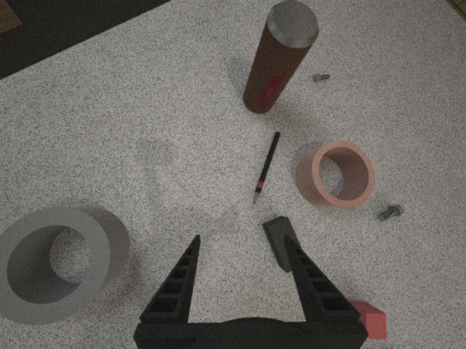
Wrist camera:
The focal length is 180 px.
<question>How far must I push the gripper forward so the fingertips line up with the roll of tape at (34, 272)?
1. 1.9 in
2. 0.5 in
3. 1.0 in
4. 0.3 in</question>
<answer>3</answer>
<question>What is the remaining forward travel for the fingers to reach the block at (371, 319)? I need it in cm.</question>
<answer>1.5 cm</answer>
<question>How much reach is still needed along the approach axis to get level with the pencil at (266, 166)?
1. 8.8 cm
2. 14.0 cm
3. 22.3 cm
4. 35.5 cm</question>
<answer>2</answer>
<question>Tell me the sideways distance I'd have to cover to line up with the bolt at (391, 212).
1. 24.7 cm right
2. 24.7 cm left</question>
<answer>1</answer>
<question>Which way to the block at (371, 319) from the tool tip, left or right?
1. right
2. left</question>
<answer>1</answer>
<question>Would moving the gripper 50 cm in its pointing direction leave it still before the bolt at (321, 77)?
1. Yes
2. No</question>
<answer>2</answer>
